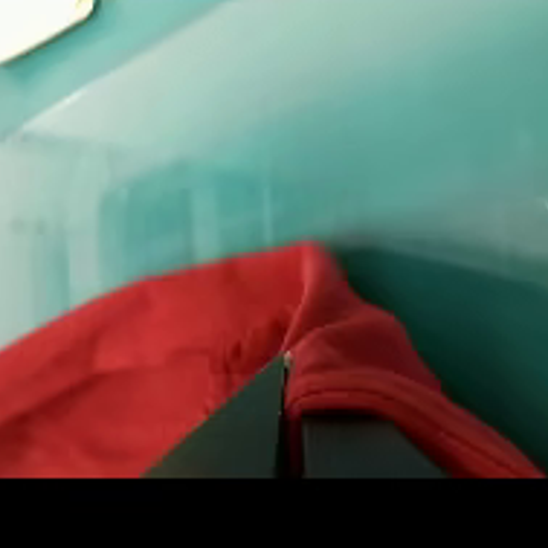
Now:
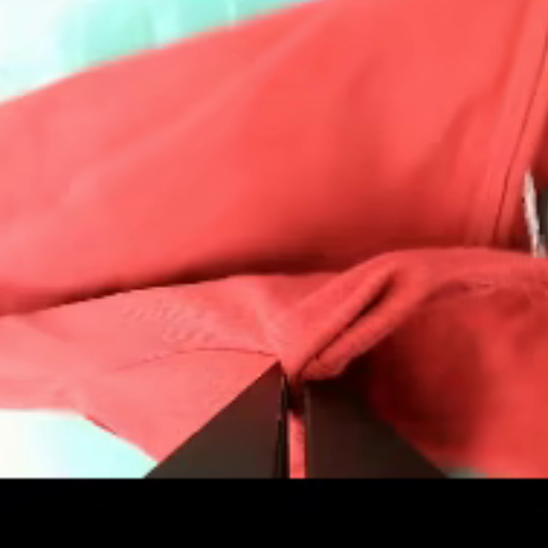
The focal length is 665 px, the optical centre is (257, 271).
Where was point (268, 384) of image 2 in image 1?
on the gripper
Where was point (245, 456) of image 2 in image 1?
on the gripper
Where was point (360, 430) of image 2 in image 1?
on the gripper
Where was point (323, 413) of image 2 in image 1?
on the gripper
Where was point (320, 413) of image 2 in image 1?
on the gripper
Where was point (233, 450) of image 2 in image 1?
on the gripper
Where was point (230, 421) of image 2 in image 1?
on the gripper
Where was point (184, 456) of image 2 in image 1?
on the gripper
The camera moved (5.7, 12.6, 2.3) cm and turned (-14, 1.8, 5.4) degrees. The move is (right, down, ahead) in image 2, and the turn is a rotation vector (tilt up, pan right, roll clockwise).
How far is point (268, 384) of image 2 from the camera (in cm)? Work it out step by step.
Match in image 1: it moves with the camera, so can't triangulate
Depth ≈ 14.4 cm
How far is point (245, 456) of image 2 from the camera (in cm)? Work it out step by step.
Match in image 1: it moves with the camera, so can't triangulate
Depth ≈ 11.0 cm
